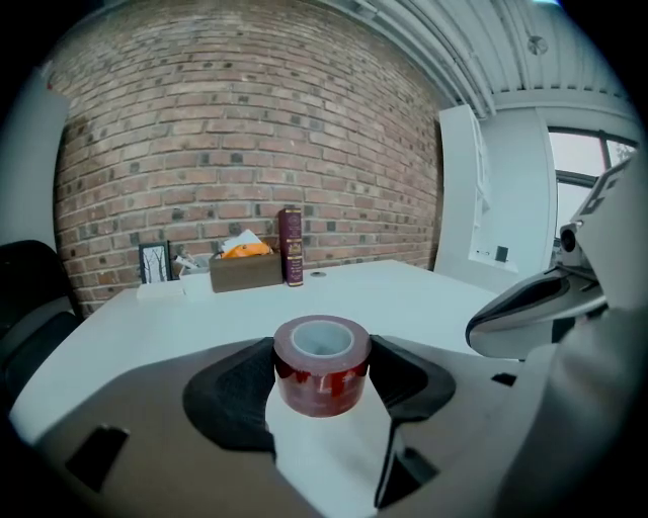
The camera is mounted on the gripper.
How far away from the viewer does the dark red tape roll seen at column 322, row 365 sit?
About 7.0 cm.
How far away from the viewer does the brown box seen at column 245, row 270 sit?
About 35.9 cm.
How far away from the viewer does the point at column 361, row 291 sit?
About 40.1 cm.
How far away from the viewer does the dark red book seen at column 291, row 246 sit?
About 37.5 cm.
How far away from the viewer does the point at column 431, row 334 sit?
About 22.9 cm.
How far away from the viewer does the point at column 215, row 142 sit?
About 32.9 cm.
